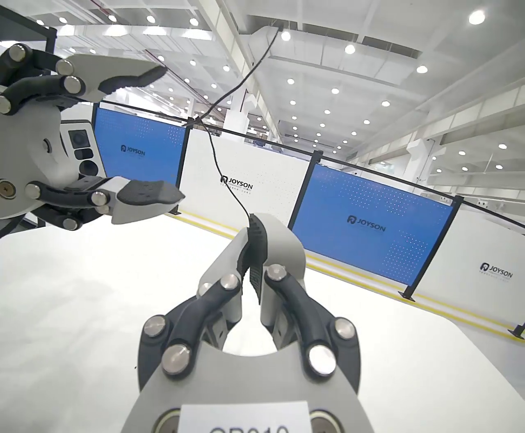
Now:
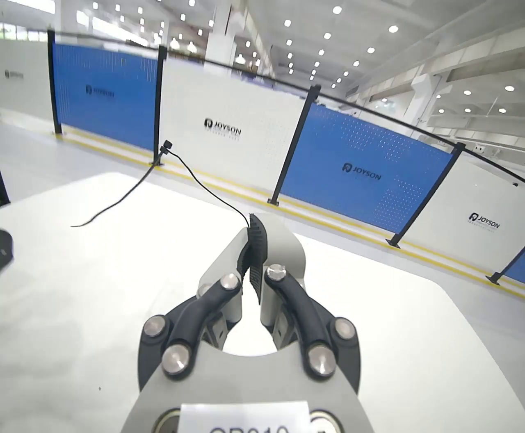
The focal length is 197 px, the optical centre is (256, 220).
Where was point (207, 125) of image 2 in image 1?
[223, 181]
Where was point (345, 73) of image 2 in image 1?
[344, 141]
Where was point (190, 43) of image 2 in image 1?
[210, 117]
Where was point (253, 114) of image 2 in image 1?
[264, 172]
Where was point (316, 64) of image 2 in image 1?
[318, 134]
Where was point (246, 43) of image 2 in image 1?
[258, 118]
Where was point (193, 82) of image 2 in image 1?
[213, 146]
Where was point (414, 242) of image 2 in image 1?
[428, 296]
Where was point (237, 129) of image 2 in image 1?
[249, 184]
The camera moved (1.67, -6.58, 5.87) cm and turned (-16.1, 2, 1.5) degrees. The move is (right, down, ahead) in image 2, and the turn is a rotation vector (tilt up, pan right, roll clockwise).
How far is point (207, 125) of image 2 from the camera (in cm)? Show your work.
In image 1: (223, 181)
Lens distortion: small
Corrected for the turn = (223, 181) rotated by (16.1, -2, -1.5) degrees = (210, 119)
Disparity in y = 119 - 125 = -6 px, too small to triangulate
Depth by eye ≈ 204.2 cm
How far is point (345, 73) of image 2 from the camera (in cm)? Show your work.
In image 1: (344, 141)
Lens distortion: too large to triangulate
Depth by eye ≈ 527.4 cm
